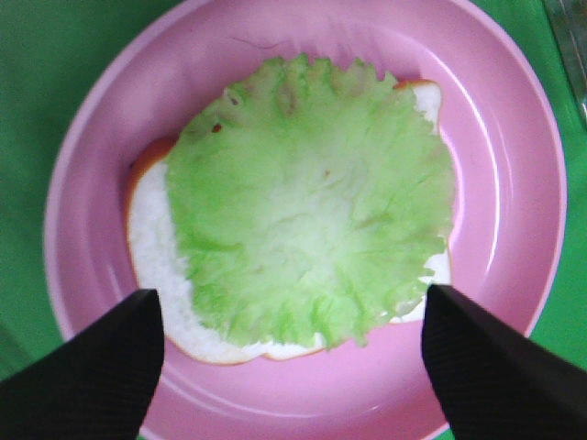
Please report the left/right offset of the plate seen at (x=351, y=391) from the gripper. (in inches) 1.2 in right, more or less.
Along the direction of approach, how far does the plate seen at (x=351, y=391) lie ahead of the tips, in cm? 7.1 cm.
